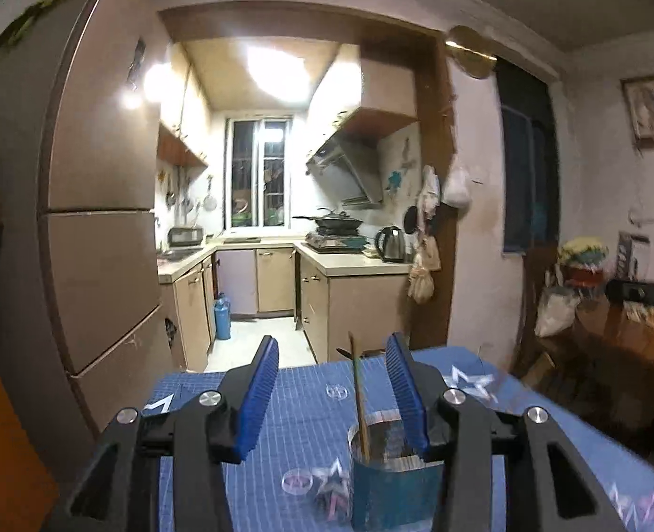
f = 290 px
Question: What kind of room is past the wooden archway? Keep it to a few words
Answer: a small kitchen

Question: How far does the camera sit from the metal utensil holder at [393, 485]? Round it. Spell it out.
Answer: twenty centimetres

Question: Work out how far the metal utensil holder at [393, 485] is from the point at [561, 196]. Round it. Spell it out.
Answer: two hundred thirty-eight centimetres

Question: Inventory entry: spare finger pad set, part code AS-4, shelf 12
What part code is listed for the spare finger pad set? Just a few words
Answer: AS-4

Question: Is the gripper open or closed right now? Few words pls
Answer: open

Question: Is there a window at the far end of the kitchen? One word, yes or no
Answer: Yes

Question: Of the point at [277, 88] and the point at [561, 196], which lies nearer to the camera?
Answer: the point at [561, 196]

